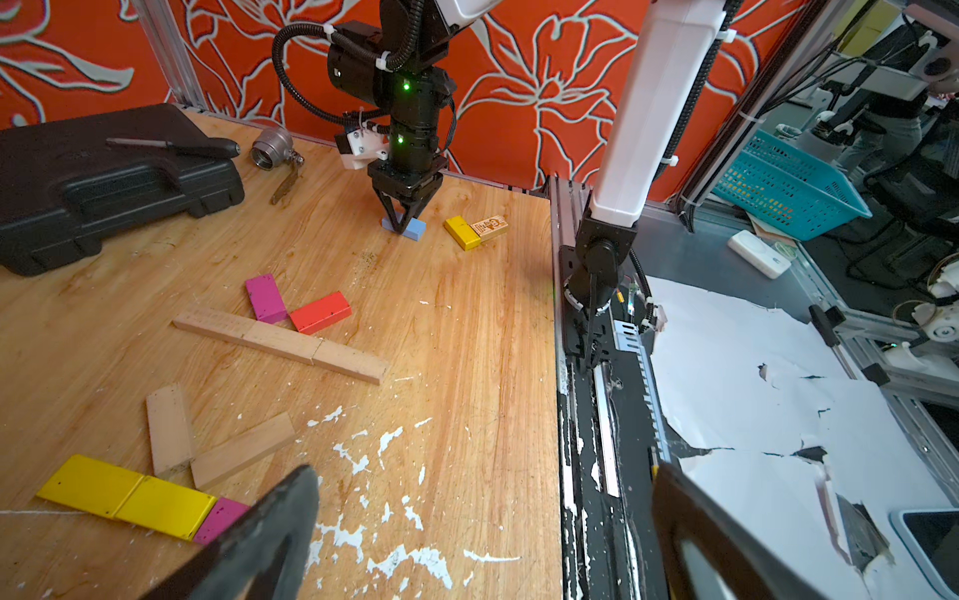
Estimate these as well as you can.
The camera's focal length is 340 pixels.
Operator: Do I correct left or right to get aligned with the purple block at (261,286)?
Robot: left
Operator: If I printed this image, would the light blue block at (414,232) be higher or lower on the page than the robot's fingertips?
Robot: higher
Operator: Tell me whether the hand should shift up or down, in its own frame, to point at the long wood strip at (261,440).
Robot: down
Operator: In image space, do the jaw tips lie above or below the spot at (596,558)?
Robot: above
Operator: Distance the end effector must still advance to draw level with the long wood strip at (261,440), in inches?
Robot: approximately 5.9 inches
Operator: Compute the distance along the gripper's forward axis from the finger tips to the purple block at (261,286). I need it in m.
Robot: approximately 0.296 metres
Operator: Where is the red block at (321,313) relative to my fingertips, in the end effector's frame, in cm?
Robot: left 19.1 centimetres; down 11.2 centimetres; forward 27.6 centimetres
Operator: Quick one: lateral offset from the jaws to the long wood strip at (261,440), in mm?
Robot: left 201 millimetres
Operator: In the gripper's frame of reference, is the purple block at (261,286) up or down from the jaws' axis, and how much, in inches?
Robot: down 3.5 inches
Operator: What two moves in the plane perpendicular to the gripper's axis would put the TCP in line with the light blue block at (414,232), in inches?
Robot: left 4.2 inches; down 2.7 inches
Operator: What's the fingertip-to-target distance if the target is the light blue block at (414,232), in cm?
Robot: approximately 44.8 centimetres
